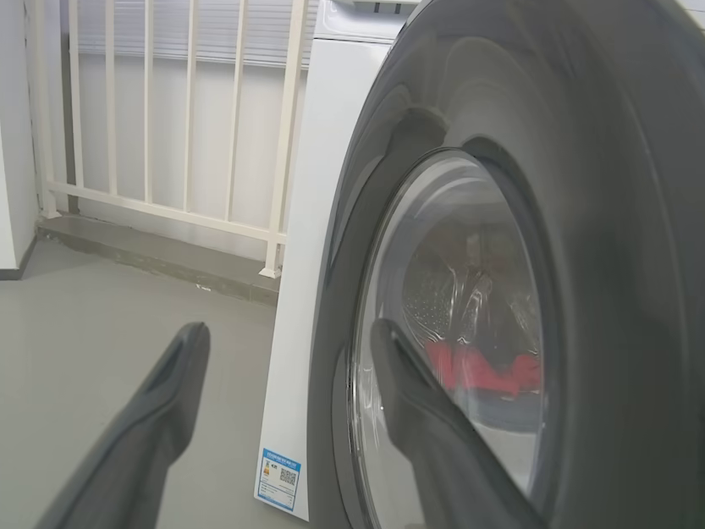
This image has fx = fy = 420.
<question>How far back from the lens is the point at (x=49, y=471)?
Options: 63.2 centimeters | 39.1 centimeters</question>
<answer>63.2 centimeters</answer>
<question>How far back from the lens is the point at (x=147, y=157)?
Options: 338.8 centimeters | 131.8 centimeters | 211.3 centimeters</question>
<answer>131.8 centimeters</answer>
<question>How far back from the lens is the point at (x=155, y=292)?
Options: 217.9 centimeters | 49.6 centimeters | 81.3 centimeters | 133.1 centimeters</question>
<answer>133.1 centimeters</answer>
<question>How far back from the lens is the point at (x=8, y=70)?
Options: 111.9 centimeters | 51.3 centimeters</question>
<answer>111.9 centimeters</answer>
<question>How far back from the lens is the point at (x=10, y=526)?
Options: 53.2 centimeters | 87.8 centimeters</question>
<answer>53.2 centimeters</answer>
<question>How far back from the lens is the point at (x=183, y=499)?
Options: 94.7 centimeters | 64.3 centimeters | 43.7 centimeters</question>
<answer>64.3 centimeters</answer>
